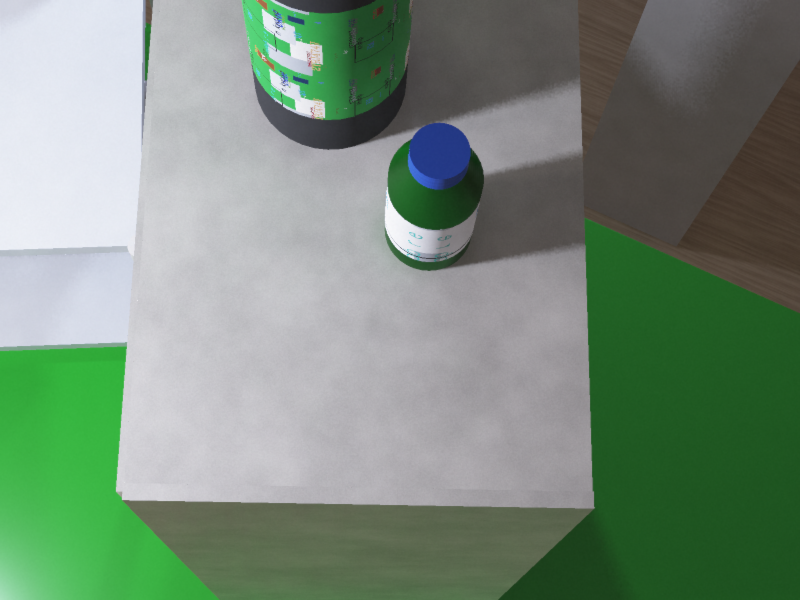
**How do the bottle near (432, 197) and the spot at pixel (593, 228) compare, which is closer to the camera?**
the bottle near (432, 197)

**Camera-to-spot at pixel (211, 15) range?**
0.81 meters

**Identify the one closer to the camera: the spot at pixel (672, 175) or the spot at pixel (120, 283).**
the spot at pixel (120, 283)

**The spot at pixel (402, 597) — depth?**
1.20 meters

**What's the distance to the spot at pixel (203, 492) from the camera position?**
0.72 meters

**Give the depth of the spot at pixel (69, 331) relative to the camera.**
1.33 meters

